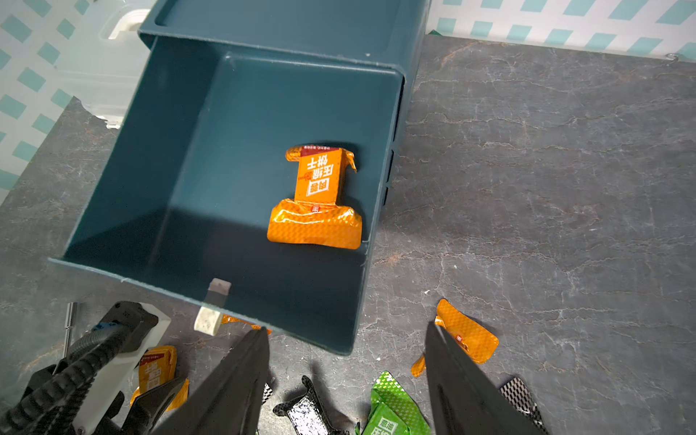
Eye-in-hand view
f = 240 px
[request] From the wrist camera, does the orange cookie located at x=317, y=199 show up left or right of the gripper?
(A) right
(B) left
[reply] (B)
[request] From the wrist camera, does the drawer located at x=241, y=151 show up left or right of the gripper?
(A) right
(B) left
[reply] (B)
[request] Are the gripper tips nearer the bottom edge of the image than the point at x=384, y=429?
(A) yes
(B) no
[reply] (B)
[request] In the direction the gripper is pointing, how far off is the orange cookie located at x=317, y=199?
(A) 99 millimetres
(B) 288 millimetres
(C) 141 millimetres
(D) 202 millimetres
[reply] (A)
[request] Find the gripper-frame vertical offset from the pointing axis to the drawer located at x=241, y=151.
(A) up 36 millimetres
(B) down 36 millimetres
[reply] (A)
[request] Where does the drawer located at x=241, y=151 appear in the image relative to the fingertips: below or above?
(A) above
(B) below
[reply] (A)
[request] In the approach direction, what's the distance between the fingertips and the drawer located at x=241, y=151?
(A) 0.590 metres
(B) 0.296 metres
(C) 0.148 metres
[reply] (C)
